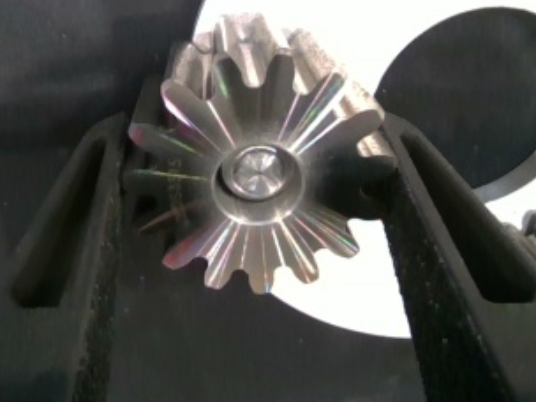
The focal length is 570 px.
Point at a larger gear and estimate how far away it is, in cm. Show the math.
Location: (267, 148)
Endpoints: (208, 263), (314, 42)
Apparent size = sqrt((314 - 208)**2 + (263 - 42)**2) = 245 px
Actual size ~ 4.8 cm
Depth = focal length * actual size / apparent size = 570 * 4.8 / 245 = 11.2 cm
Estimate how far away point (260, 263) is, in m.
0.112
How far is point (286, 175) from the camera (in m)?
0.107
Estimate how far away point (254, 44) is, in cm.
10.8
